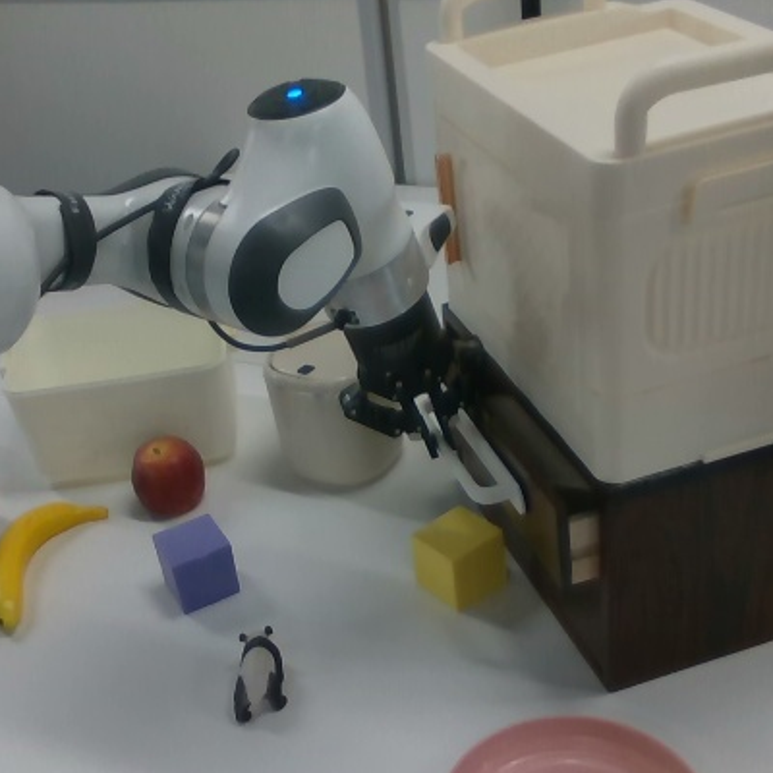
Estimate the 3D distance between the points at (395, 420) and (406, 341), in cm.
11.1
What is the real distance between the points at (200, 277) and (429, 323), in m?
0.210
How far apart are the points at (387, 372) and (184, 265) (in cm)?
20.4
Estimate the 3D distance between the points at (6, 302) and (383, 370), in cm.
36.3
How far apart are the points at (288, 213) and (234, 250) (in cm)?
4.4
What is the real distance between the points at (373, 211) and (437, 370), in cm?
18.1
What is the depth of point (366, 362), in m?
0.928
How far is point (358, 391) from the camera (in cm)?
96.8
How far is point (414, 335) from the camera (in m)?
0.906
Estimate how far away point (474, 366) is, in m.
0.968
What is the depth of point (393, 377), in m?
0.958
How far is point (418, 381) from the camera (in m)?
0.966
